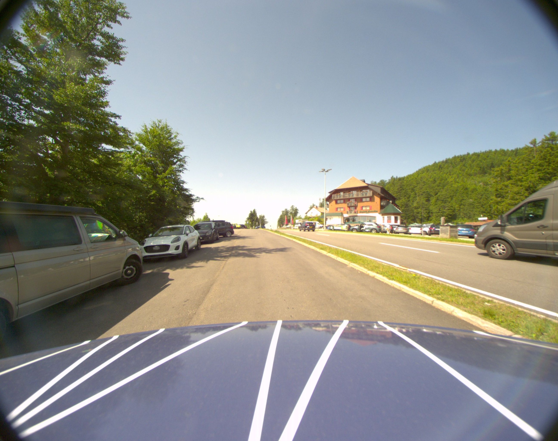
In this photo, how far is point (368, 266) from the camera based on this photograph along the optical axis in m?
6.16

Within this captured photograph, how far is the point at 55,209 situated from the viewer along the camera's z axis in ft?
21.0

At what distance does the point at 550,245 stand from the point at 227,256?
10.8 meters

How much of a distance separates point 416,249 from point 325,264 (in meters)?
6.36

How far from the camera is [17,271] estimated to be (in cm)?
285

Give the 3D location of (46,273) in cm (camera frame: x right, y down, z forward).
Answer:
(-385, 84, 323)

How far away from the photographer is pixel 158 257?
790 cm

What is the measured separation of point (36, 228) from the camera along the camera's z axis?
3233 mm

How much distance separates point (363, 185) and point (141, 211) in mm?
67142

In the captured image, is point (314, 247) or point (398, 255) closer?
point (398, 255)

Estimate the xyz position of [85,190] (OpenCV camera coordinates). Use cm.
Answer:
(-706, -116, 711)

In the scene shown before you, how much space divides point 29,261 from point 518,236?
1182 cm

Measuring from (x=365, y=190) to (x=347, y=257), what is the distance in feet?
216

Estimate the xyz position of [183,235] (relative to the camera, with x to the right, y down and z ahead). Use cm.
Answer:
(-466, 60, 949)

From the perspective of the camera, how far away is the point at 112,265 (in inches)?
182

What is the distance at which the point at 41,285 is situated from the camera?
311 centimetres

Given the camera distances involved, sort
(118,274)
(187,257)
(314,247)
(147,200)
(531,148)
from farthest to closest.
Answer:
(531,148) → (147,200) → (314,247) → (187,257) → (118,274)

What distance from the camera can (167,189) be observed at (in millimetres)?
13454

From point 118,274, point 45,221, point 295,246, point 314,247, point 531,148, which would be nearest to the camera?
point 45,221

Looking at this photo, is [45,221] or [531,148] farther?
[531,148]

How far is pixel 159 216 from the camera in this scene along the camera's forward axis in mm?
13150

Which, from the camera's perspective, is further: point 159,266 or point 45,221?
point 159,266

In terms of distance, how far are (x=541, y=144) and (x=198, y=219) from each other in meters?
81.1
